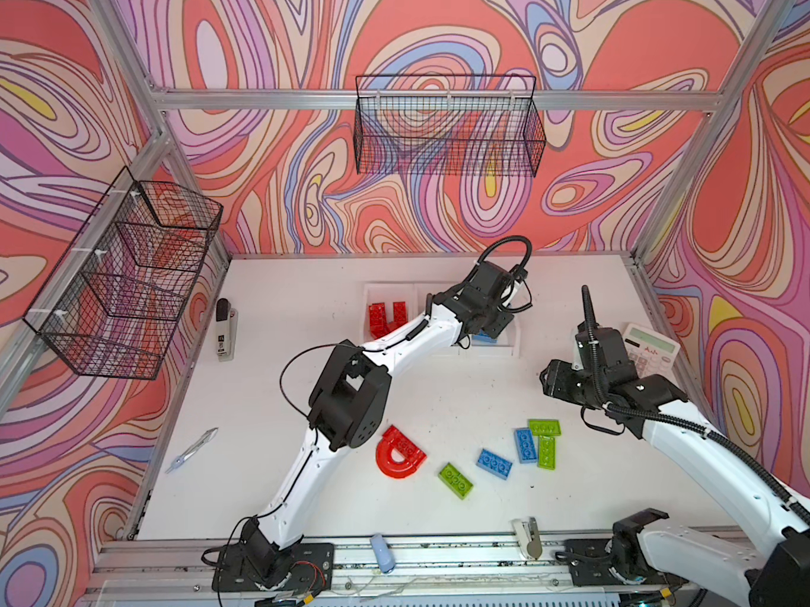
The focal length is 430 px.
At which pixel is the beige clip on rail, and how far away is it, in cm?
(529, 543), 75.3 cm
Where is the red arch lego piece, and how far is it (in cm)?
(396, 457), 86.5 cm
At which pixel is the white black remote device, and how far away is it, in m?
(226, 317), 1.042 m
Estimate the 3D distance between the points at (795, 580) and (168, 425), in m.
1.06
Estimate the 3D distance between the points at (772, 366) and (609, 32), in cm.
71.1
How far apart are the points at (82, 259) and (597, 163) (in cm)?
108.3
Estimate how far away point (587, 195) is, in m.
1.15
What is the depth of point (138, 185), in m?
0.84
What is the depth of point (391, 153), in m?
1.05
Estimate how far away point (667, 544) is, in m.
0.59
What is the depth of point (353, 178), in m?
1.10
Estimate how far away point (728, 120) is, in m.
0.95
